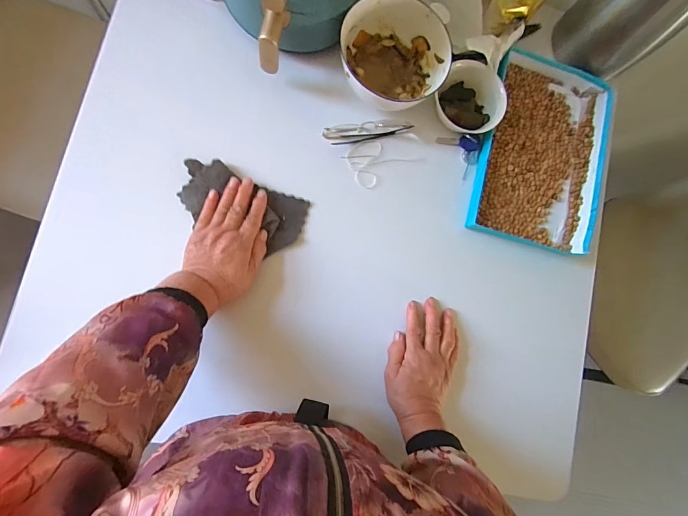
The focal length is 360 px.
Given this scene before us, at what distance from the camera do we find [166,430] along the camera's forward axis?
438mm

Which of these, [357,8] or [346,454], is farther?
[357,8]

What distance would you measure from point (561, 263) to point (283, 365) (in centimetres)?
44.5

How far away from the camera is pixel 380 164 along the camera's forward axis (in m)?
0.532

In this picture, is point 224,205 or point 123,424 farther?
point 224,205

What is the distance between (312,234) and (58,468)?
365 mm

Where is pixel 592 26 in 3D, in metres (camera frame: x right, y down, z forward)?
(0.363, -0.339, 0.527)

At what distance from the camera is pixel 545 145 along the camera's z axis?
561 mm

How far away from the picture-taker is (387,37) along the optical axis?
525 mm

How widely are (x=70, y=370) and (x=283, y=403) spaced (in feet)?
0.861

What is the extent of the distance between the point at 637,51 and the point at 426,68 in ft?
0.987

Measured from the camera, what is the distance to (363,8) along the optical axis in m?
0.471

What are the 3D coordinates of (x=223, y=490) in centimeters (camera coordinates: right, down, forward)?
(-6.5, 12.5, 19.4)

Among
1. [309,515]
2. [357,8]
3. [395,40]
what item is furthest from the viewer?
[395,40]

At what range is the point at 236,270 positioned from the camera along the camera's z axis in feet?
1.478

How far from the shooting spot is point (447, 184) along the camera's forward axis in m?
0.556

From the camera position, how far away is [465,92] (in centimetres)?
55.0

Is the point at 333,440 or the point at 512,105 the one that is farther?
the point at 512,105

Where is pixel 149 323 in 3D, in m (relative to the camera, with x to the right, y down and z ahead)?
(-0.183, 0.062, 0.344)

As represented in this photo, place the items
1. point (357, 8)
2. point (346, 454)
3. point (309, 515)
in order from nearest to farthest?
point (309, 515) < point (346, 454) < point (357, 8)

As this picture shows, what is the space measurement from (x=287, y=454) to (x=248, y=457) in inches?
0.97

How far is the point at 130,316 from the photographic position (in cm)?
34.9

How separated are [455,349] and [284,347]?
23.8cm
